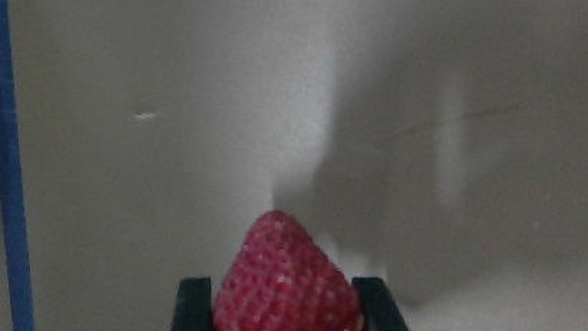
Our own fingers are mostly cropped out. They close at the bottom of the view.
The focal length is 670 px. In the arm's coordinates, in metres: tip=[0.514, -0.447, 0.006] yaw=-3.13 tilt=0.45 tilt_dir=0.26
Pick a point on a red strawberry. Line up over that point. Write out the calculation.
Red strawberry: pixel (287, 310)
Where the gripper would land: (282, 320)
Offset right in the picture: about 0.010 m
Offset up in the picture: about 0.018 m
Picture right, in the arm's axes = (cos(yaw), sin(yaw)) = (cos(-3.13), sin(-3.13)) = (-1.000, -0.012)
Picture up, in the arm's axes = (-sin(yaw), cos(yaw)) = (0.012, -1.000)
Move = offset right * picture right + offset up * picture up = 0.010 * (-1.000, -0.012) + 0.018 * (0.012, -1.000) = (-0.010, -0.018) m
Goal = tip + move = (0.514, -0.447) + (-0.010, -0.018) = (0.504, -0.465) m
Distance to move = sqrt((-0.010)^2 + (-0.018)^2) = 0.021 m
Already lined up (within 0.02 m)? 0.021 >= 0.02, so no
